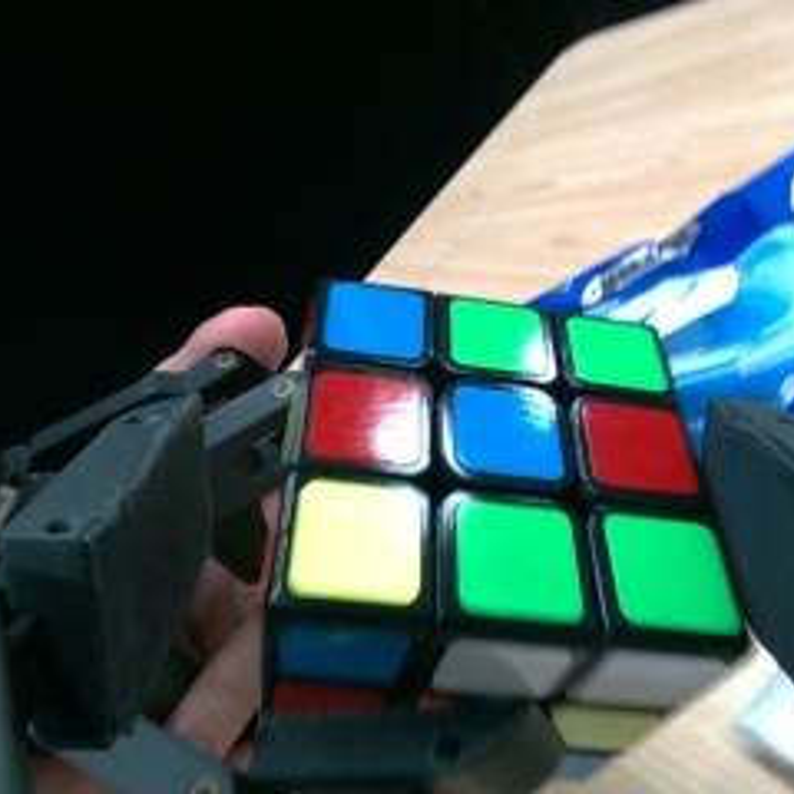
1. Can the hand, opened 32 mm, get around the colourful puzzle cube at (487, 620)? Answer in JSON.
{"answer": false}
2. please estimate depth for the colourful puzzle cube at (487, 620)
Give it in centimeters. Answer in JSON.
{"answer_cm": 9.2}
